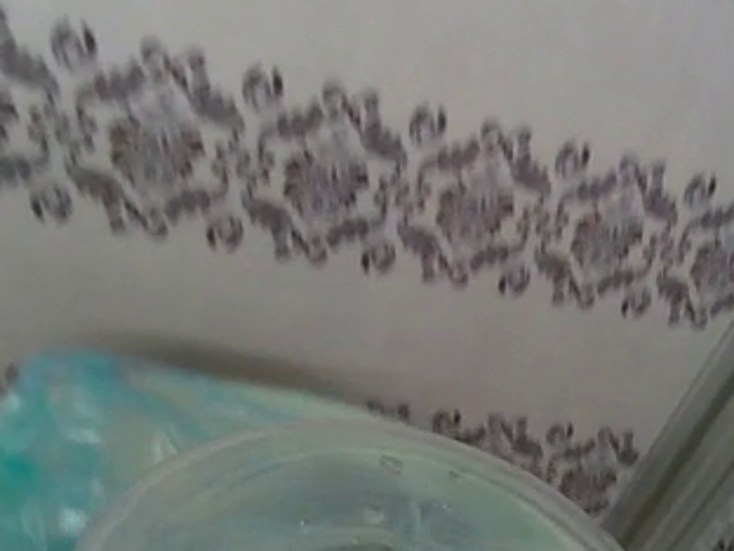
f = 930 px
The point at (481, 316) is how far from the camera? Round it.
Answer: 0.38 meters, roughly.
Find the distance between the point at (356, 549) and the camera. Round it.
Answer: 0.09 meters or so.
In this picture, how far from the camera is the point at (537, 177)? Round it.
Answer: 0.35 meters.
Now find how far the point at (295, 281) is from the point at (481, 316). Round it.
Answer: Around 0.08 meters, point to point.
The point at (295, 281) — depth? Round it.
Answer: It's roughly 0.35 meters from the lens.
